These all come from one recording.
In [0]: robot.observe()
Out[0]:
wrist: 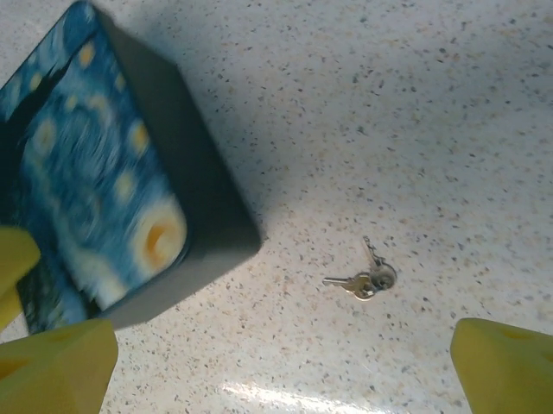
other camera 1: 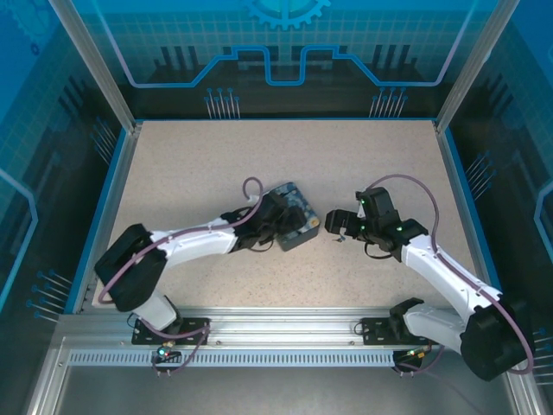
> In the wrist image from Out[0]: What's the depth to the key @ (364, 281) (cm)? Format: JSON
{"estimate_cm": 18.8}
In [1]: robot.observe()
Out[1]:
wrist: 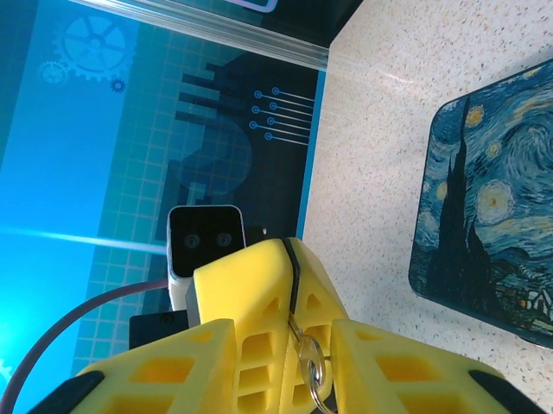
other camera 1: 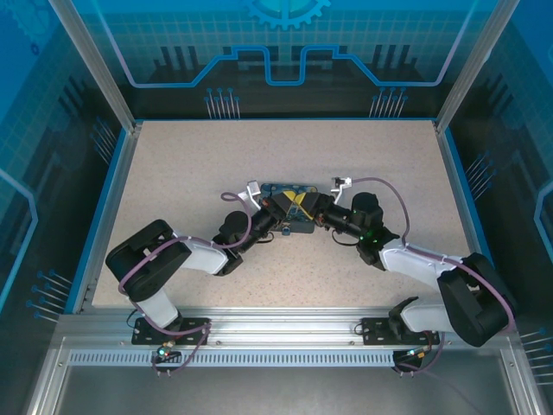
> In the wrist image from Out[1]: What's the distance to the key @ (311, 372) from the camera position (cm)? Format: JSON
{"estimate_cm": 10.1}
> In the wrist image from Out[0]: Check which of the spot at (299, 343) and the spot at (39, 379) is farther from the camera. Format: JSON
{"estimate": "spot at (299, 343)"}
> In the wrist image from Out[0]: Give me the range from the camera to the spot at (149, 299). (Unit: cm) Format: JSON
{"estimate_cm": 17.9}
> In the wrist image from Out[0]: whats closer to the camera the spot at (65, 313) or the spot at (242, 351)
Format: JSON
{"estimate": "spot at (65, 313)"}
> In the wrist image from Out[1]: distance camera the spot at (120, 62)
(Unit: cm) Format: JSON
{"estimate_cm": 70.1}
